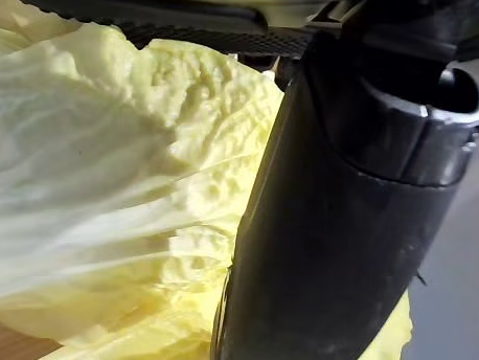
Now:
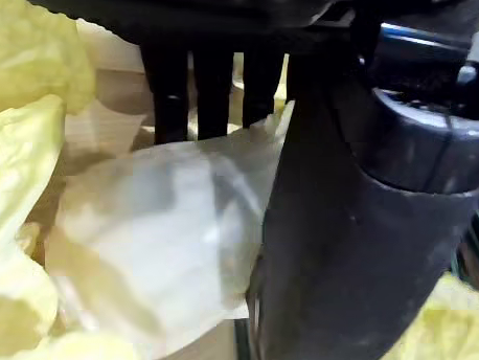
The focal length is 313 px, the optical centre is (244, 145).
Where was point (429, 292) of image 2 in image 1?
on the gripper
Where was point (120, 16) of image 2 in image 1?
on the gripper
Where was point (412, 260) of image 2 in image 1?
on the gripper
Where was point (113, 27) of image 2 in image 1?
on the gripper
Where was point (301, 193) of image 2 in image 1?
on the gripper
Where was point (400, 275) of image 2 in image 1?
on the gripper
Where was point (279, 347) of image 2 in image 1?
on the gripper
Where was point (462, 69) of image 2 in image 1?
on the gripper
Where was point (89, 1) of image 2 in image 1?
on the gripper
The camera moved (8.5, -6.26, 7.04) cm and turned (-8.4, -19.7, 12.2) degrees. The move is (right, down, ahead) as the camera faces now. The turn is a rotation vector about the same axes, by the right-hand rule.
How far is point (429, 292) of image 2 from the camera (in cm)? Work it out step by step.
Match in image 1: it moves with the camera, so can't triangulate
Depth by eye ≈ 5.5 cm
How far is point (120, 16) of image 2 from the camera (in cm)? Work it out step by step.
Match in image 1: it moves with the camera, so can't triangulate
Depth by eye ≈ 5.3 cm
